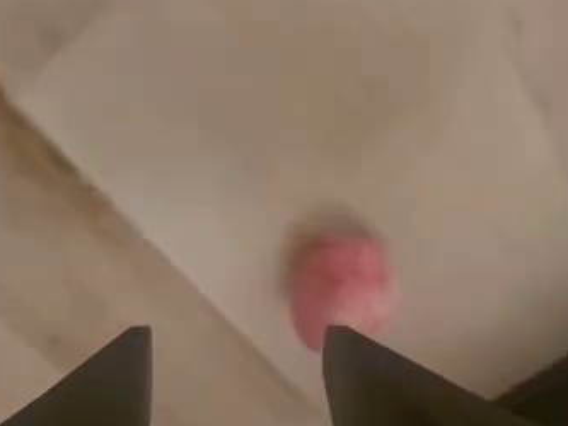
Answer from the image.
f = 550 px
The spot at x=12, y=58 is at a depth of 12 cm.
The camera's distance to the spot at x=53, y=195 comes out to 14 cm.
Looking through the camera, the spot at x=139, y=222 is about 14 cm away.
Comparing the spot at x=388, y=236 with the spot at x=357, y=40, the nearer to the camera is the spot at x=357, y=40.
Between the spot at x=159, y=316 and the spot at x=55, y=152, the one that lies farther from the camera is the spot at x=159, y=316.
